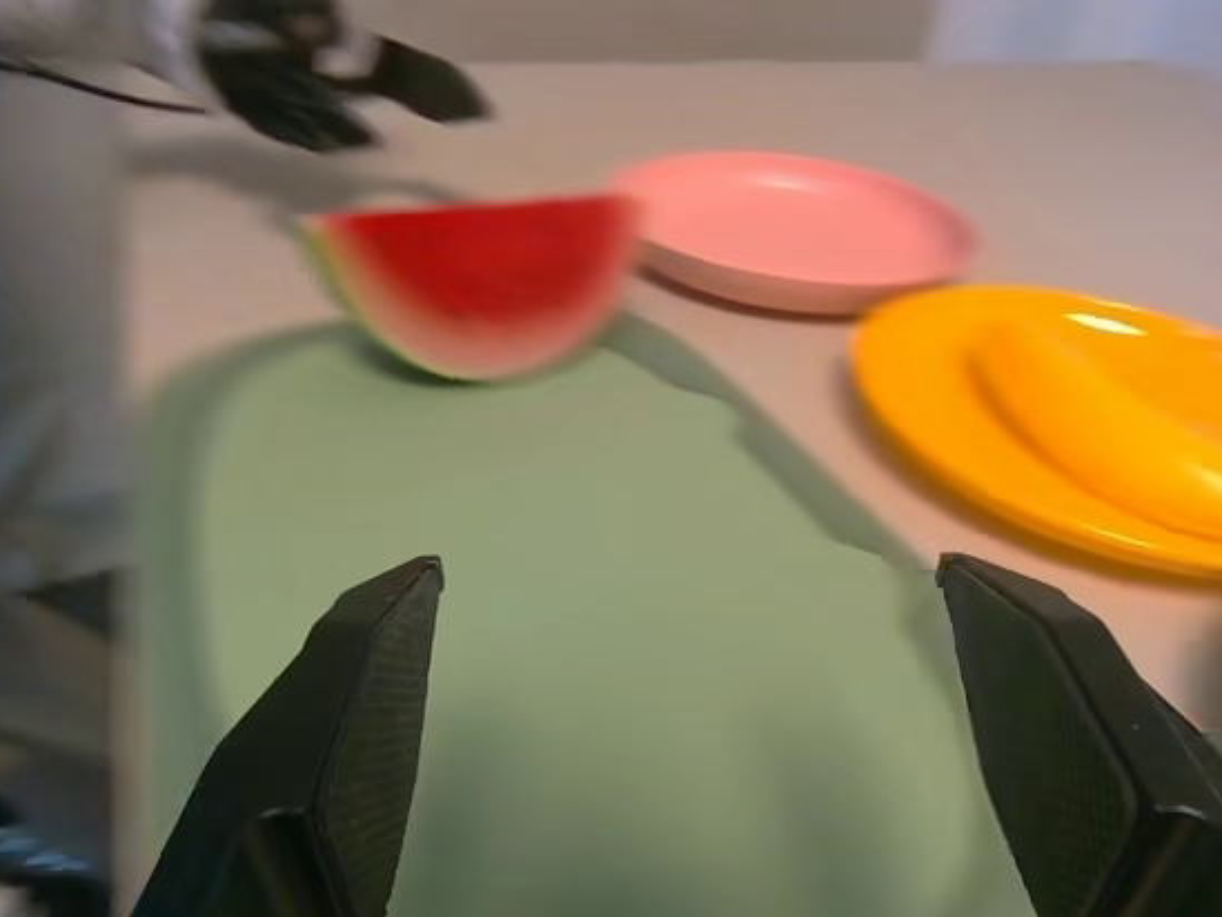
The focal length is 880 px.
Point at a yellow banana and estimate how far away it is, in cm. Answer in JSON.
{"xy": [1100, 432], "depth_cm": 28.7}
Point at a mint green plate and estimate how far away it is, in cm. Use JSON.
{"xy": [700, 744], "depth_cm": 21.3}
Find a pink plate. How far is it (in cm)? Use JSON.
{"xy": [777, 232], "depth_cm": 46.0}
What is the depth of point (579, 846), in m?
0.19
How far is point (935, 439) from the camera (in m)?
0.30
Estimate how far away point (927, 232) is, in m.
0.45
